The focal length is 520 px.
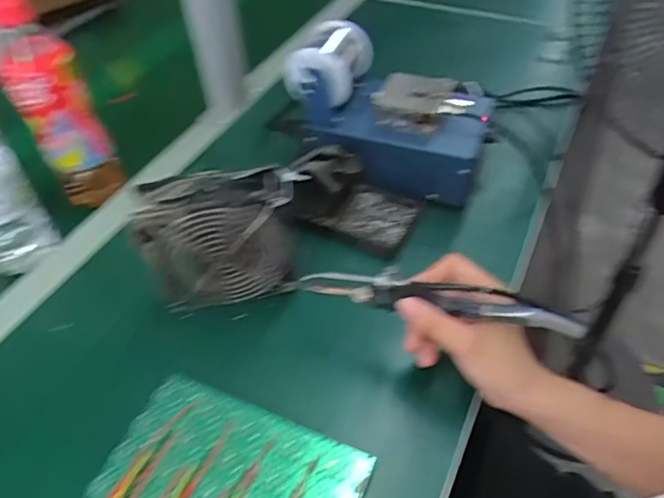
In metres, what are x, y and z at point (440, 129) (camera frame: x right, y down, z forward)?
(0.110, -0.121, 0.532)

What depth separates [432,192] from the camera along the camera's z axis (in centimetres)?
54.6

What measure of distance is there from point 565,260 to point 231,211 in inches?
58.41

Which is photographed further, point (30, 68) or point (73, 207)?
point (73, 207)

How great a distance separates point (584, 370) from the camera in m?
1.221

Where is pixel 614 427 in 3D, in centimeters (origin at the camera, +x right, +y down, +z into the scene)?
(19.7, 12.5, 36.3)

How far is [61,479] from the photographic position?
16.37 inches

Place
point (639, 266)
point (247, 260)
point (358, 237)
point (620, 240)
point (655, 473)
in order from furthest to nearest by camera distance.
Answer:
point (620, 240) → point (639, 266) → point (358, 237) → point (247, 260) → point (655, 473)

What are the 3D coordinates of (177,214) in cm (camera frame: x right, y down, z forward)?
(-11.9, -2.6, 39.9)

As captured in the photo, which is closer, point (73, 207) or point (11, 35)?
point (11, 35)

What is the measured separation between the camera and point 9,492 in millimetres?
401

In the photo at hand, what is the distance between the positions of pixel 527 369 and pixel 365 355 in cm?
15.7

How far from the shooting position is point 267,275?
466mm

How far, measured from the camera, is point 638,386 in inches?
48.30

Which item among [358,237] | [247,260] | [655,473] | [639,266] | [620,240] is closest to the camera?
[655,473]

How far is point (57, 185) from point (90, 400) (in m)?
0.242

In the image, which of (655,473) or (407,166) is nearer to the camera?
(655,473)

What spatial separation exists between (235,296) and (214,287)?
21 mm

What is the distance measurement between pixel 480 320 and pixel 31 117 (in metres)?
0.456

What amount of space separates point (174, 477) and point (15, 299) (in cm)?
24.3

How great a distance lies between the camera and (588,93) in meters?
0.671

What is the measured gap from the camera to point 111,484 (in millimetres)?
359

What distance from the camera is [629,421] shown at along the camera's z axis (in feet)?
1.207
